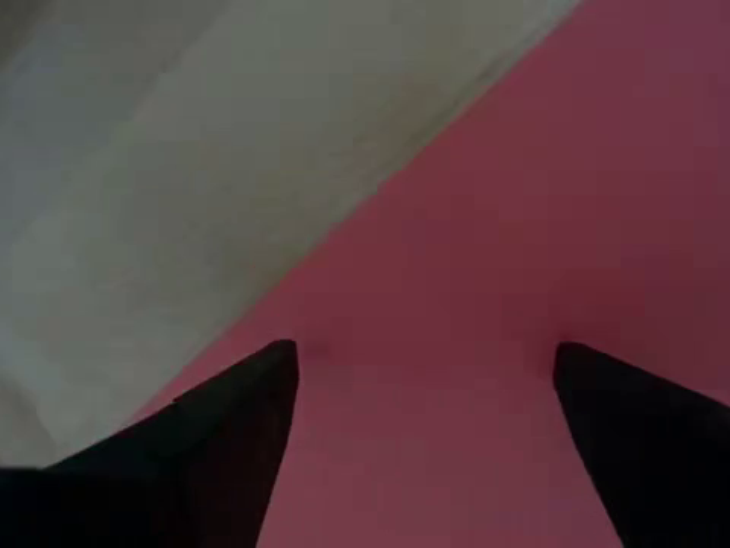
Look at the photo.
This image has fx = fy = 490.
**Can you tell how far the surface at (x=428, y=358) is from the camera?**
11.3 centimeters.

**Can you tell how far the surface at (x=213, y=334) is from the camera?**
11.8 centimeters.

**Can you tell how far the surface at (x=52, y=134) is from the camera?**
11.0 centimeters.

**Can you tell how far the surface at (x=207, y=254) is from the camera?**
11.3 centimeters.

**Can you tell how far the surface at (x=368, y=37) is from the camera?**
9.6 centimeters.

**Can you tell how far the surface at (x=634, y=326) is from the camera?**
10.5 centimeters.

